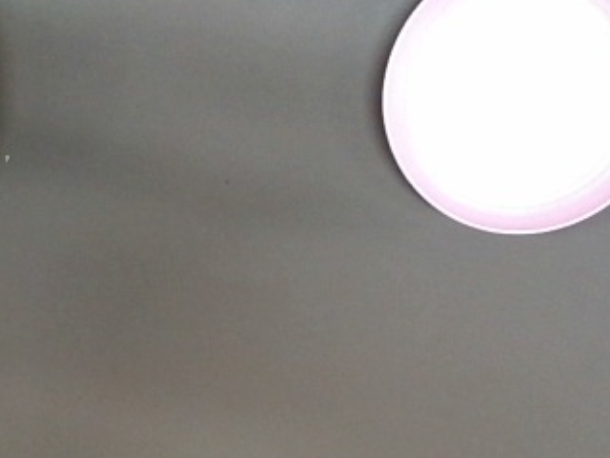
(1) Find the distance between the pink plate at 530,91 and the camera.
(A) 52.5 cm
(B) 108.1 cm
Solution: (A) 52.5 cm
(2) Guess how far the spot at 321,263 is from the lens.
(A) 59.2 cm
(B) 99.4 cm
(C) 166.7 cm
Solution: (A) 59.2 cm
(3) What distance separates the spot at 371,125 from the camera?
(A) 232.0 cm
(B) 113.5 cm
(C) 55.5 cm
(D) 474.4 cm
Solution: (C) 55.5 cm
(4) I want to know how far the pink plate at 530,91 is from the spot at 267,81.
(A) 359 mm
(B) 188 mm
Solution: (B) 188 mm
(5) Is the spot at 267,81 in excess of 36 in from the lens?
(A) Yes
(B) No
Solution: (B) No
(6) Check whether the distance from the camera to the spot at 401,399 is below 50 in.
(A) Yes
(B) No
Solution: (A) Yes
